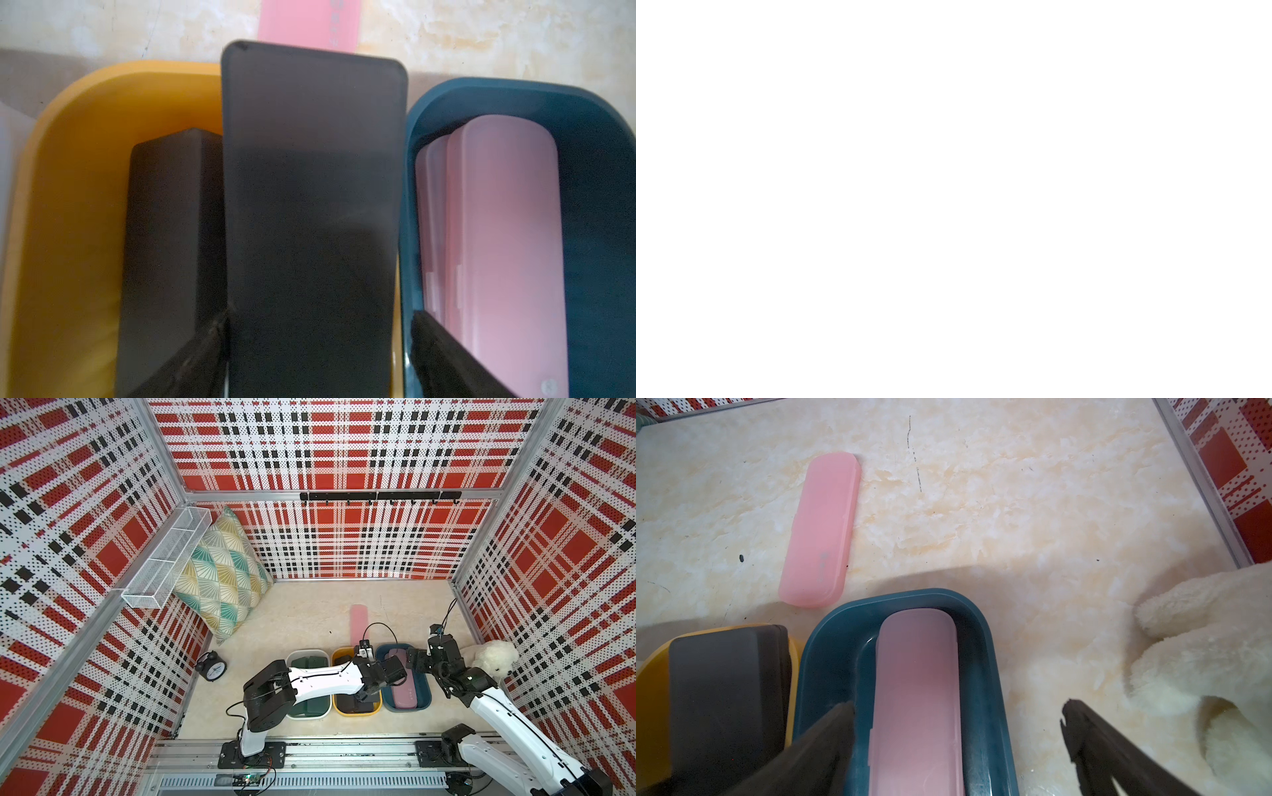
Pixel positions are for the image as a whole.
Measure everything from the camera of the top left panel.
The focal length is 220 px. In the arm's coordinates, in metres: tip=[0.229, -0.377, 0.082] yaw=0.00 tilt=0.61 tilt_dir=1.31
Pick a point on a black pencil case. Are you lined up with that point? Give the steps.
Black pencil case: at (313, 207)
Going straight down, the gripper lands at: (321, 323)
Gap right in the image ≈ -0.006 m
Gap up in the image ≈ 0.045 m
Image right, in the arm's axes = (cos(yaw), sin(yaw)) = (cos(0.00), sin(0.00)) = (1.000, 0.000)
Image up, in the arm's axes = (-sin(yaw), cos(yaw)) = (0.000, 1.000)
Move = gap right · image right + gap up · image up = -0.006 · (1.000, 0.000) + 0.045 · (0.000, 1.000) = (-0.006, 0.045) m
New position = tip + move = (0.229, -0.377) + (-0.006, 0.045) = (0.223, -0.332) m
Length of the move = √((-0.006)² + 0.045²) = 0.045 m
Lined up (within 0.02 m)? 0.045 ≥ 0.02, so no
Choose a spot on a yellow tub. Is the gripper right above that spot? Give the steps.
Yellow tub: at (78, 172)
Going straight down, the gripper lands at: (321, 323)
Gap right in the image ≈ -0.114 m
Gap up in the image ≈ 0.063 m
Image right, in the arm's axes = (cos(yaw), sin(yaw)) = (cos(0.00), sin(0.00)) = (1.000, 0.000)
Image up, in the arm's axes = (-sin(yaw), cos(yaw)) = (0.000, 1.000)
Move = gap right · image right + gap up · image up = -0.114 · (1.000, 0.000) + 0.063 · (0.000, 1.000) = (-0.114, 0.063) m
New position = tip + move = (0.229, -0.377) + (-0.114, 0.063) = (0.115, -0.314) m
Length of the move = √((-0.114)² + 0.063²) = 0.130 m
Lined up (within 0.02 m)? 0.130 ≥ 0.02, so no
